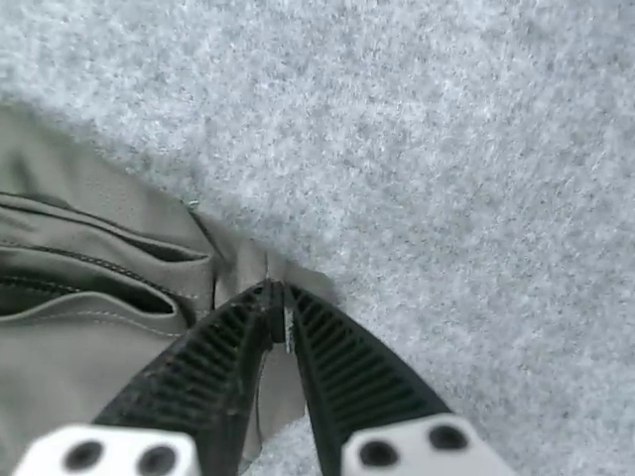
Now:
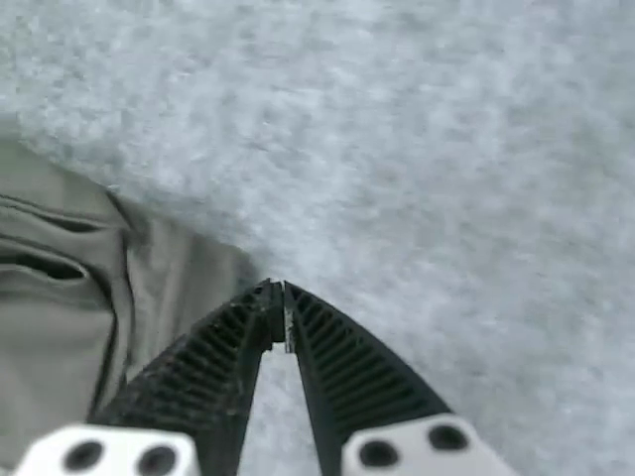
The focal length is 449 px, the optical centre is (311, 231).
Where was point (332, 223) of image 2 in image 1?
[424, 249]
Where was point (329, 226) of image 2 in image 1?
[421, 252]
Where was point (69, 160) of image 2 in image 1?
[147, 171]
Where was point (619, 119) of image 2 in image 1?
out of view
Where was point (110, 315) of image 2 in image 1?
hidden
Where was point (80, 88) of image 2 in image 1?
[162, 94]
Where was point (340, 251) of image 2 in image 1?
[430, 280]
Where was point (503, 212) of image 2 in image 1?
[613, 245]
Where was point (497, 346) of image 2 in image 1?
[592, 388]
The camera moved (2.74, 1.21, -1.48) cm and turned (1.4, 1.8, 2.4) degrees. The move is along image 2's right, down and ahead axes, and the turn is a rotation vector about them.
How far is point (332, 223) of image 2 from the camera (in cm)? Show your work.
Same point in image 1: (424, 249)
Lens distortion: small
With the camera's turn undone = (424, 249) rotated by (-1.4, -1.8, -2.4) degrees = (410, 255)
Disparity in x = 410 - 332 = 78 px
Pixels from centre = 410 - 311 = 99 px
Depth = (focal length · move right - pixels from centre · move ahead) / disparity = (449 · 2.74 - 99 · (-1.48)) / 78 = (1230.26 - (-146.52)) / 78 = 1376.78 / 78 = 17.7 cm
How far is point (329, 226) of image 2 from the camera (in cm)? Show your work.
Same point in image 1: (421, 252)
Lens distortion: small
With the camera's turn undone = (421, 252) rotated by (-1.4, -1.8, -2.4) degrees = (407, 259)
Disparity in x = 407 - 329 = 78 px
Pixels from centre = 407 - 311 = 96 px
Depth = (focal length · move right - pixels from centre · move ahead) / disparity = (449 · 2.74 - 96 · (-1.48)) / 78 = (1230.26 - (-142.08)) / 78 = 1372.34 / 78 = 17.6 cm
